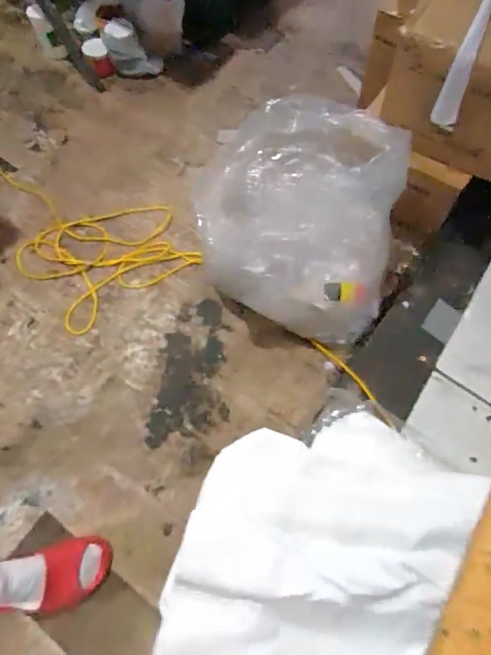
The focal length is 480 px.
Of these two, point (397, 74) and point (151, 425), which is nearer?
point (397, 74)

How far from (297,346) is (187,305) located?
33.2 centimetres

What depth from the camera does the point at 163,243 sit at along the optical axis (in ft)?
4.787

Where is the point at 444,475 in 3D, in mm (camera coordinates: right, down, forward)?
(269, 193, 666)

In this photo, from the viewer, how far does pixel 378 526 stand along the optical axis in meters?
0.652

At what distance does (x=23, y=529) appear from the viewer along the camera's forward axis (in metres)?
1.210

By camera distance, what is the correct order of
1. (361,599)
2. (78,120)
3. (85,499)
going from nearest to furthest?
1. (361,599)
2. (85,499)
3. (78,120)

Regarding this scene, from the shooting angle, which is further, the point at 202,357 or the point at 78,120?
the point at 78,120

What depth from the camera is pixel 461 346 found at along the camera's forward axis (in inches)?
49.23

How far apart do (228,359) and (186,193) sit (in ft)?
1.789

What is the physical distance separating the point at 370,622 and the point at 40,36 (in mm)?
2034

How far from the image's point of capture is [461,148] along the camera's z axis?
3.532ft

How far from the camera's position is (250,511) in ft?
2.253

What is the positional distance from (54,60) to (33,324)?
3.500 feet

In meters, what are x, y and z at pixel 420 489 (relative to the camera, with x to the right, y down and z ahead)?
(0.234, 0.207, 0.662)

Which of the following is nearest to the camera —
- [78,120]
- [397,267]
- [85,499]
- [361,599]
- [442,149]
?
[361,599]

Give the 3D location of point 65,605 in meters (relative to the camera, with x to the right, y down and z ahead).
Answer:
(-0.369, 0.565, 1.160)

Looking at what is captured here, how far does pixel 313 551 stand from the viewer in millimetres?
651

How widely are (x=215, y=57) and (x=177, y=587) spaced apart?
1.806 m

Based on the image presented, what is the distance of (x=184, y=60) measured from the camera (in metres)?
1.657

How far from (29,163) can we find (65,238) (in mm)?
349

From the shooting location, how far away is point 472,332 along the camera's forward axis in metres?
1.255

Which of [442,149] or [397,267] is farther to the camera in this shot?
[397,267]
